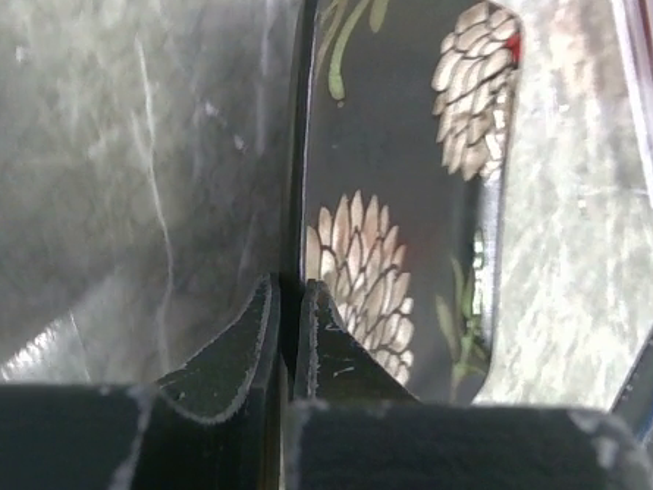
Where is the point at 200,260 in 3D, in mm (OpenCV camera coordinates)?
(-45, 5, 205)

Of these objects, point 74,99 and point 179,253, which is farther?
point 179,253

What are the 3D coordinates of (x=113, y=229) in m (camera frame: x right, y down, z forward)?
(-0.068, -0.005, 0.183)

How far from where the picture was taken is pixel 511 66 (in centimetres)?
25.6

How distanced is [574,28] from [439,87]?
7.43 inches

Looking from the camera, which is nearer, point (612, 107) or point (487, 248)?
point (487, 248)

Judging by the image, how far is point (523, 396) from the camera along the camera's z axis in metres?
0.372

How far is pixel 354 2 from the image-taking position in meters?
0.175

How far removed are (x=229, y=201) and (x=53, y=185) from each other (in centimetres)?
6.1

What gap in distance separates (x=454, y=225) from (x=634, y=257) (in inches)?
11.12

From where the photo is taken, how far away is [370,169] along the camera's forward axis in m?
0.203

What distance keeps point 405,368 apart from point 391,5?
0.476ft

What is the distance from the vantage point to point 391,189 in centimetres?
21.6

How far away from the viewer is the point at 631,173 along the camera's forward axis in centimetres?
44.0

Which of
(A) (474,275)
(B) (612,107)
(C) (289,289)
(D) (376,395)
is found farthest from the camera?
(B) (612,107)

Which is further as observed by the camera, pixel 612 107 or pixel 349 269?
pixel 612 107

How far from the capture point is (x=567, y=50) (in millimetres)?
352

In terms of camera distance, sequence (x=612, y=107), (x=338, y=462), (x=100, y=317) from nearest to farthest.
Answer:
1. (x=338, y=462)
2. (x=100, y=317)
3. (x=612, y=107)

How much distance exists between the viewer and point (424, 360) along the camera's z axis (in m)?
0.255

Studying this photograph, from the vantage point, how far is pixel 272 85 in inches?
8.46

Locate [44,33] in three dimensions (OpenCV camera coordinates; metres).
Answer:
(-0.081, -0.061, 0.161)

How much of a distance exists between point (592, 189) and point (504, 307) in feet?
0.409

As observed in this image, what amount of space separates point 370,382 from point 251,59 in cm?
15.5
